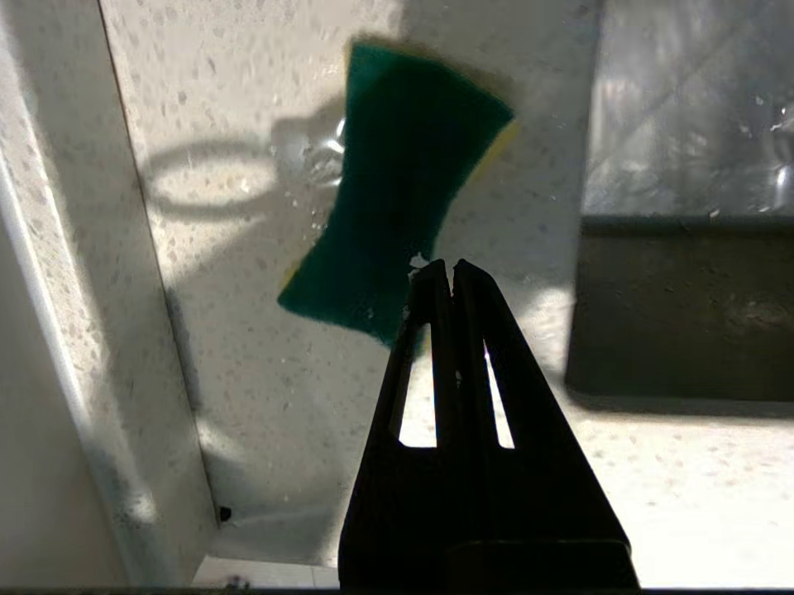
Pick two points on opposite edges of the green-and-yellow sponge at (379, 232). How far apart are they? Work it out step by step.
True size: about 9.7 cm
Endpoints: (347, 328), (439, 62)
Size in pixels = sqrt((439 - 347)^2 + (328 - 62)^2) = 281 px
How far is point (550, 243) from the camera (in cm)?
19.9
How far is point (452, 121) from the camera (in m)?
0.162
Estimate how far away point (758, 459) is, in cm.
22.3
